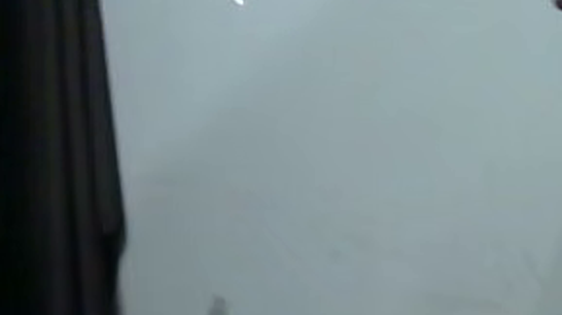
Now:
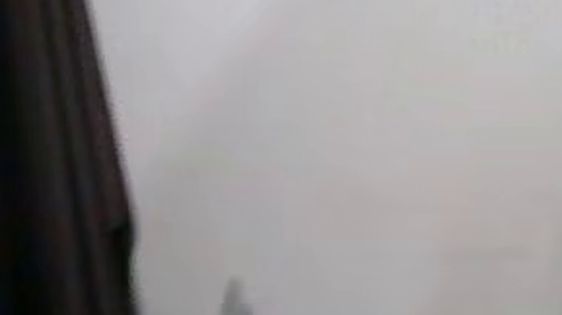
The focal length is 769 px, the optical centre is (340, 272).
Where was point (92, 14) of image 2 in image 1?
[105, 25]
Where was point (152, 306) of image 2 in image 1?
[132, 311]
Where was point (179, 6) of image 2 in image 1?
[193, 31]
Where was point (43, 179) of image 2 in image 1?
[41, 181]
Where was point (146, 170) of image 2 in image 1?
[144, 181]
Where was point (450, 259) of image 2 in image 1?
[433, 304]
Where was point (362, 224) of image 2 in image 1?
[352, 261]
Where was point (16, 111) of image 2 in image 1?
[21, 112]
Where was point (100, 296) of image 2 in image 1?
[85, 300]
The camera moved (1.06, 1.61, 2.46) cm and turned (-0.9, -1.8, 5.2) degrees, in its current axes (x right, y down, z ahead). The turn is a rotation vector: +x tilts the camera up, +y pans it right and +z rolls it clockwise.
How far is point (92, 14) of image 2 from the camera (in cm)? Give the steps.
Match in image 1: (105, 25)
Lens distortion: small
Without the rotation = (105, 25) rotated by (0.9, 1.8, -5.2) degrees = (108, 35)
Parallax in y = 35 − 14 = 21 px
Pixels from centre = 35 − 272 = -237 px
Depth = (focal length × move down − pixels from centre × move ahead) ÷ parallax = (769 × 1.61 − (-237) × 2.46) ÷ 21 = (1238.09 − (-583.02)) ÷ 21 = 1821.11 ÷ 21 = 86.7 cm
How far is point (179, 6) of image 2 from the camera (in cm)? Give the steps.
Match in image 1: (193, 31)
Lens distortion: small
Without the rotation = (193, 31) rotated by (0.9, 1.8, -5.2) degrees = (196, 32)
Parallax in y = 32 − 6 = 26 px
Pixels from centre = 32 − 272 = -240 px
Depth = (focal length × move down − pixels from centre × move ahead) ÷ parallax = (769 × 1.61 − (-240) × 2.46) ÷ 26 = (1238.09 − (-590.4)) ÷ 26 = 1828.49 ÷ 26 = 70.3 cm
